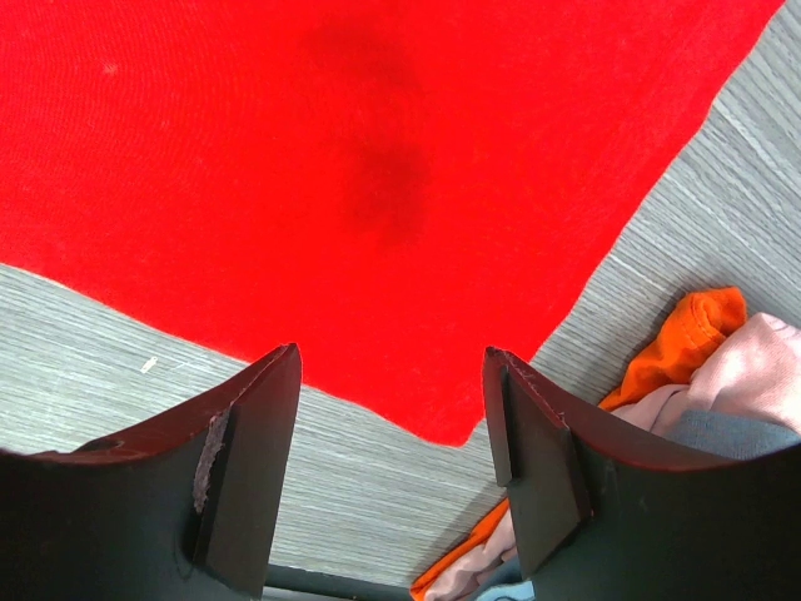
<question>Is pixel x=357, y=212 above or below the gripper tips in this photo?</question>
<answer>above</answer>
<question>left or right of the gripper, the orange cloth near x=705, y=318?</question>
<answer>right</answer>
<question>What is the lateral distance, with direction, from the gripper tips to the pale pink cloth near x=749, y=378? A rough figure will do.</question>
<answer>right 14 centimetres</answer>
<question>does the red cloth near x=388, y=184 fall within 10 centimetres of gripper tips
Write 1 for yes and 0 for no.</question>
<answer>1</answer>
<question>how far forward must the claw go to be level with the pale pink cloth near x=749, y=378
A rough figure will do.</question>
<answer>approximately 2 centimetres</answer>
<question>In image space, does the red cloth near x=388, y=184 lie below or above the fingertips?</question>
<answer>above</answer>
